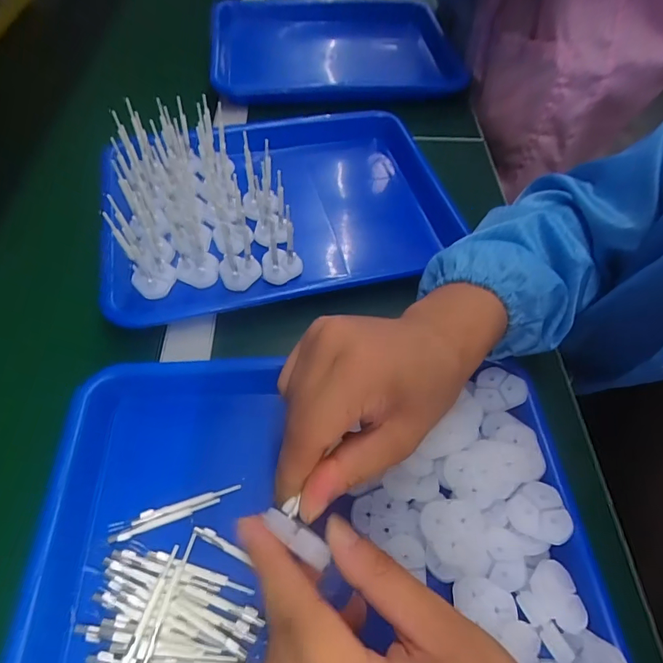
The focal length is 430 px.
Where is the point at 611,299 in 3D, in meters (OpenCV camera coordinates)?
(0.208, -0.024, 0.322)

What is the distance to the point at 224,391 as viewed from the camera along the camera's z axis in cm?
32.7

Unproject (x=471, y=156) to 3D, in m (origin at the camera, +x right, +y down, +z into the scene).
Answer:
(0.184, -0.230, 0.567)

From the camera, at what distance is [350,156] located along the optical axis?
0.508 meters

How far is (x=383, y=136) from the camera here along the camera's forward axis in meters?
0.517

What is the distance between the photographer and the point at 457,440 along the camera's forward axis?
0.287 metres

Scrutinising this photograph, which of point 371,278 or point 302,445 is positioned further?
point 371,278

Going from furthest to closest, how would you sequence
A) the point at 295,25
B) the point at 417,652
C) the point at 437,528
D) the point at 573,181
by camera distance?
1. the point at 295,25
2. the point at 573,181
3. the point at 437,528
4. the point at 417,652

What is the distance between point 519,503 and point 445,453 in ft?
0.177

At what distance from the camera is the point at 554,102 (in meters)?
0.501

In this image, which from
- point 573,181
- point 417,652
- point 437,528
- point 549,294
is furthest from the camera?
point 573,181

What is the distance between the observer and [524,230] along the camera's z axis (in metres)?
0.310

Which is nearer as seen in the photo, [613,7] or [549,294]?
[549,294]

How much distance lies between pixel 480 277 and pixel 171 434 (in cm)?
24.5

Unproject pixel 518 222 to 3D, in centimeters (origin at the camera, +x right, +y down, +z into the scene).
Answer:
(13.6, -7.9, 31.4)

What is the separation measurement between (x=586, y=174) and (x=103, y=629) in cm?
46.1

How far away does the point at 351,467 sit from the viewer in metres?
0.214

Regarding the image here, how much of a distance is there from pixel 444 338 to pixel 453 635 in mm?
142

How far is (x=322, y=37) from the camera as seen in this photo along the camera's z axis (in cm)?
68.2

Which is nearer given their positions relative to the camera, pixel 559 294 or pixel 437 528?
pixel 437 528

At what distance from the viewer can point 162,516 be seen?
0.281 meters

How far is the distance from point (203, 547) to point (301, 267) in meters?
0.240

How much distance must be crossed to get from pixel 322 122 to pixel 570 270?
0.335 m
